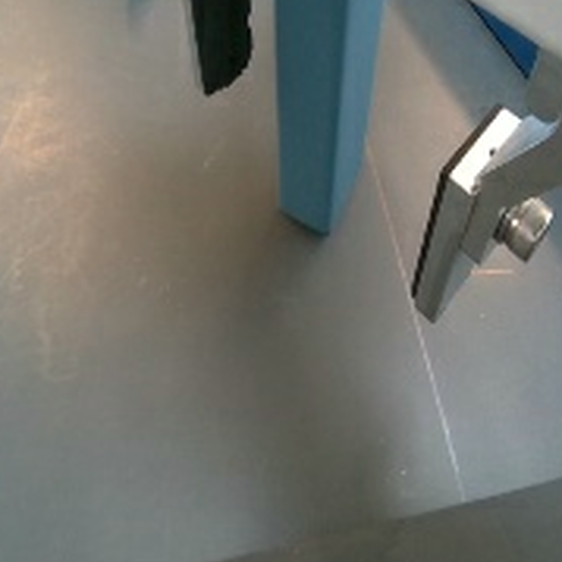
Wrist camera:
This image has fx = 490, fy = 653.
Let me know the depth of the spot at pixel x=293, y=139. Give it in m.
The distance between the lens and the spot at pixel x=293, y=139 is 0.184 meters.
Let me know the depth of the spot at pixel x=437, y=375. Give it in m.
The distance between the lens and the spot at pixel x=437, y=375 is 0.183 meters.
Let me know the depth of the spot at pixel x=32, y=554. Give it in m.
The distance between the lens and the spot at pixel x=32, y=554 is 0.161 meters.
